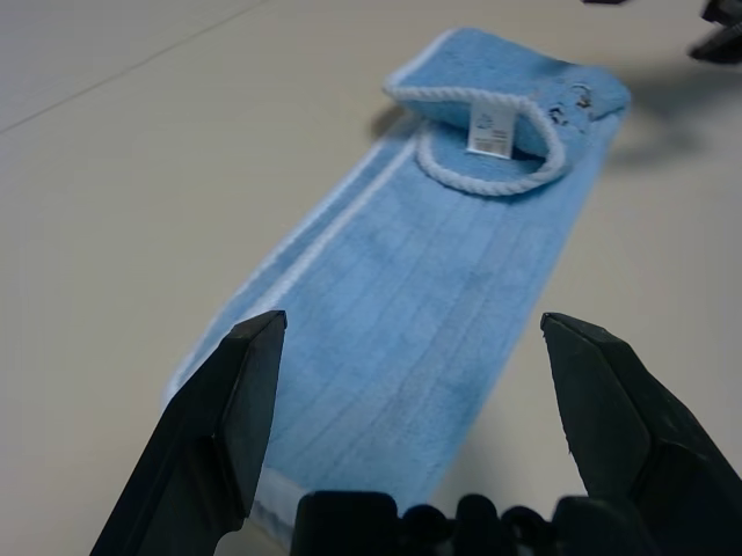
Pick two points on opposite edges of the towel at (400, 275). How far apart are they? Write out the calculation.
True size ≈ 12.7 cm
Edges: (312, 212), (508, 353)
Apparent size = √((508 − 312)² + (353 − 212)²) = 241 px
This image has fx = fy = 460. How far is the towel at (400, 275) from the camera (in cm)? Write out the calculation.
Distance from the camera = focal length × true size ÷ apparent size = 460 × 12.7 ÷ 241 = 24.2 cm
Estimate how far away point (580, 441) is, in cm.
9.8
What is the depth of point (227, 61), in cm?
38.8
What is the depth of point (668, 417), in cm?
7.7
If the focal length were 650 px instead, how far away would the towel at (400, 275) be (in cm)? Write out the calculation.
Distance from the camera = focal length × true size ÷ apparent size = 650 × 12.7 ÷ 241 = 34.3 cm
